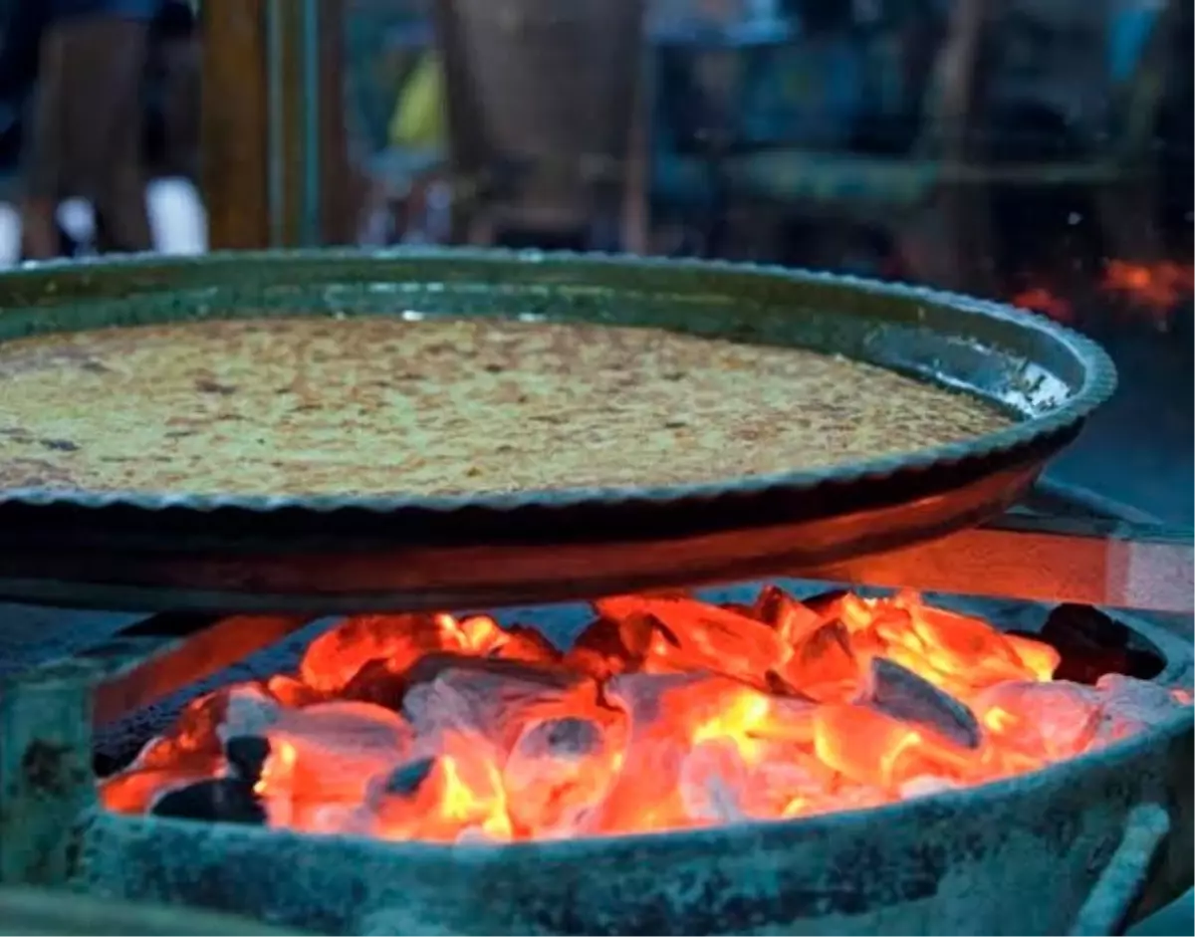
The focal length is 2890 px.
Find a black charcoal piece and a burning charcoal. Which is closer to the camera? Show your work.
Black charcoal piece: pixel (213, 802), depth ≈ 113.2 cm
Burning charcoal: pixel (703, 638), depth ≈ 132.2 cm
Depths: 113.2 < 132.2
Closer to the camera: black charcoal piece
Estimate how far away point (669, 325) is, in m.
1.496
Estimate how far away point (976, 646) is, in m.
1.345
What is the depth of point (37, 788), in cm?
105.9
